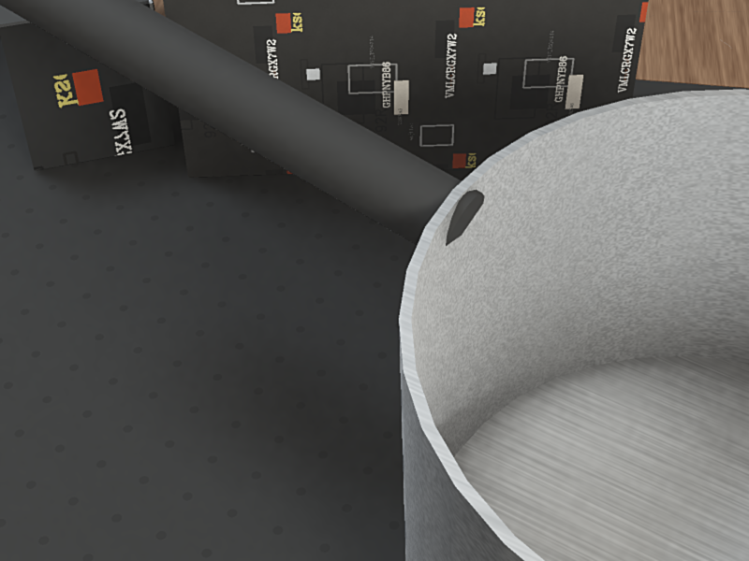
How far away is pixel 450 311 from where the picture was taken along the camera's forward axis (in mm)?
358

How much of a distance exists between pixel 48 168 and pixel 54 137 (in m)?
0.02

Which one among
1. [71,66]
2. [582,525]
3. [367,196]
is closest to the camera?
[367,196]

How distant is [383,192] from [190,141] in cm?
19.1

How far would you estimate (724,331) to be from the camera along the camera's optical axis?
1.417 feet

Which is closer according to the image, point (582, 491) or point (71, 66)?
point (582, 491)

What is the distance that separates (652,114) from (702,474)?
12.1 cm

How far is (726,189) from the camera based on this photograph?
0.39 metres

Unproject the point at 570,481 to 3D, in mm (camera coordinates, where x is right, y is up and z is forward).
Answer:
(64, -65, 403)

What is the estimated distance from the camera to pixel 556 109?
508 mm

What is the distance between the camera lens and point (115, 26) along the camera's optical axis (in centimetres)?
36.3

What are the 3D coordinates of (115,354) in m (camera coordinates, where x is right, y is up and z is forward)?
(-0.094, -0.027, 0.450)

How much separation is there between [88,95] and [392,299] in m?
0.16

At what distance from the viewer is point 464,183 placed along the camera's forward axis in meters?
0.34

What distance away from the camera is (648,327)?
432 mm

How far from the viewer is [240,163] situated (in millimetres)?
519

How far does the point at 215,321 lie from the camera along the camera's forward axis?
46.2 centimetres

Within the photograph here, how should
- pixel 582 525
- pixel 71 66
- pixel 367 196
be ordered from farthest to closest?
pixel 71 66 → pixel 582 525 → pixel 367 196

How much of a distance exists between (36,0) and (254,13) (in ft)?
0.38

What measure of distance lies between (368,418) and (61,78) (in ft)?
0.64

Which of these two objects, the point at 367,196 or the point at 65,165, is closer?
the point at 367,196

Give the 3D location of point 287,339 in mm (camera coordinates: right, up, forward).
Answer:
(-32, -22, 455)
